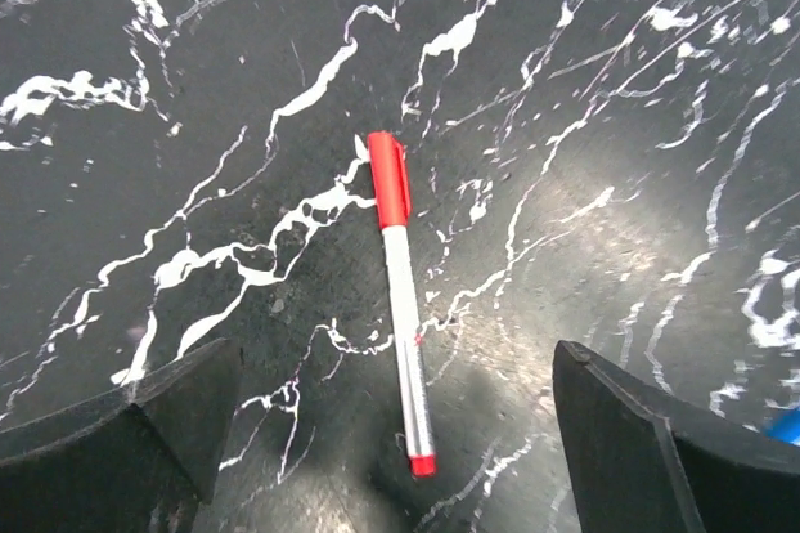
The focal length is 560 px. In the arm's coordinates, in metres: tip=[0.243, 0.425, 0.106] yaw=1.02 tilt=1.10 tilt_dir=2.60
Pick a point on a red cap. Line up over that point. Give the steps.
Red cap: at (387, 152)
Going straight down, the gripper lands at: (406, 374)
Gap right in the picture ~ -0.007 m
Gap up in the picture ~ 0.090 m
Picture right, in the arm's axes = (cos(yaw), sin(yaw)) = (cos(1.02), sin(1.02)) = (0.523, 0.852)
Picture up, in the arm's axes = (-sin(yaw), cos(yaw)) = (-0.852, 0.523)
Move = gap right * picture right + gap up * picture up = -0.007 * (0.523, 0.852) + 0.090 * (-0.852, 0.523) = (-0.080, 0.041) m
Target = tip + move = (0.243, 0.425) + (-0.080, 0.041) = (0.163, 0.466) m
Distance to move = sqrt((-0.080)**2 + 0.041**2) = 0.090 m
Lined up already (within 0.02 m)? 0.090 >= 0.02, so no
